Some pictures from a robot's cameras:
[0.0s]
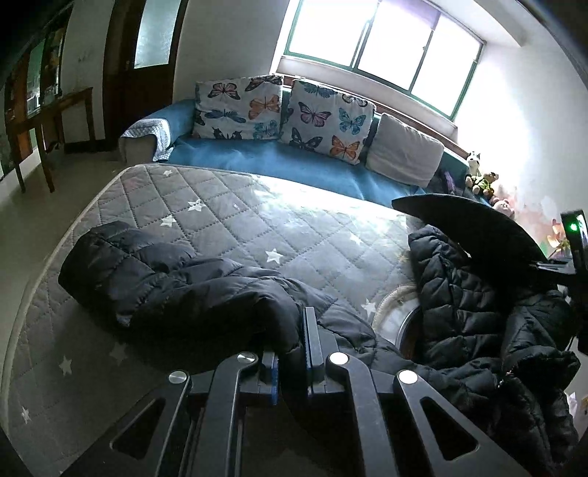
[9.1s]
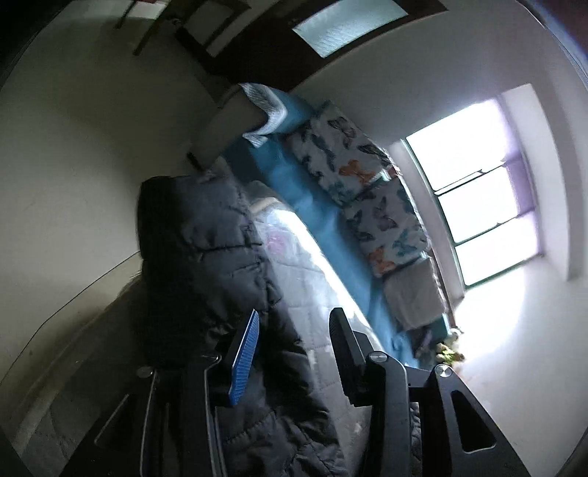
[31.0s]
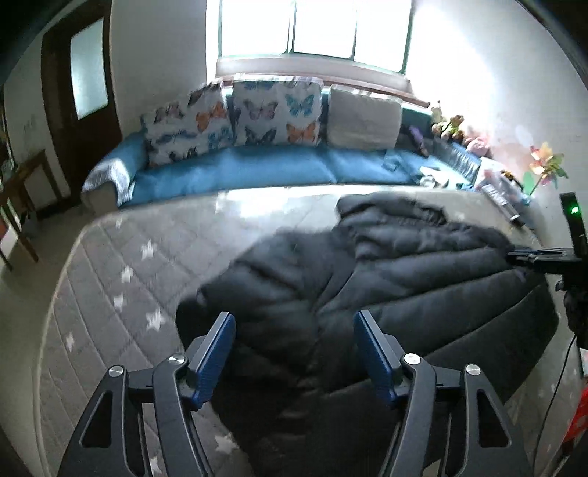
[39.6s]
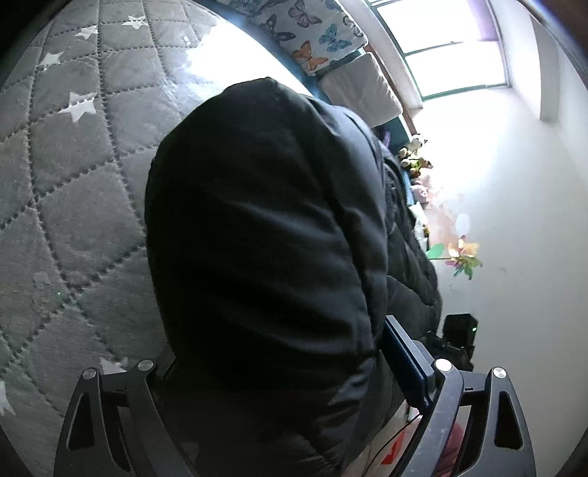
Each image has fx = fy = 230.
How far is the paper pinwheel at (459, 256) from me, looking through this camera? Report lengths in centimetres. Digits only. 166.2
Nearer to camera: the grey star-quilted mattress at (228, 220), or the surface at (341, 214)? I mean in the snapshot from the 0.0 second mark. grey star-quilted mattress at (228, 220)
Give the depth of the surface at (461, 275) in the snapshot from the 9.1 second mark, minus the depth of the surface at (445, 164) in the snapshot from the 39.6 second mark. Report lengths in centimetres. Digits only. 74.9
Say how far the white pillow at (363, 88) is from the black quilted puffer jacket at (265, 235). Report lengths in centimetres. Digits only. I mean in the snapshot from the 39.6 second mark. 191.6
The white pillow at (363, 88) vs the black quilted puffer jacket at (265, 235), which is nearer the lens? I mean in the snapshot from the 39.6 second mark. black quilted puffer jacket
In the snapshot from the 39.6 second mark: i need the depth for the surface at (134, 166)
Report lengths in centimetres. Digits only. 26.1
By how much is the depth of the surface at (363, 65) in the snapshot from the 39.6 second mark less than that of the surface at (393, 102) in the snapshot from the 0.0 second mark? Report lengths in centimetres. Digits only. 105.9
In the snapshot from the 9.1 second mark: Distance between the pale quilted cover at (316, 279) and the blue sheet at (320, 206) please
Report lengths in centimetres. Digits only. 112.4
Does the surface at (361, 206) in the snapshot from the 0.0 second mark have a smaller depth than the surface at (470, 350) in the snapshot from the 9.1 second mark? Yes.
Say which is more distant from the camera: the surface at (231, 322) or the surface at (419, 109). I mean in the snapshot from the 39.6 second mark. surface at (419, 109)
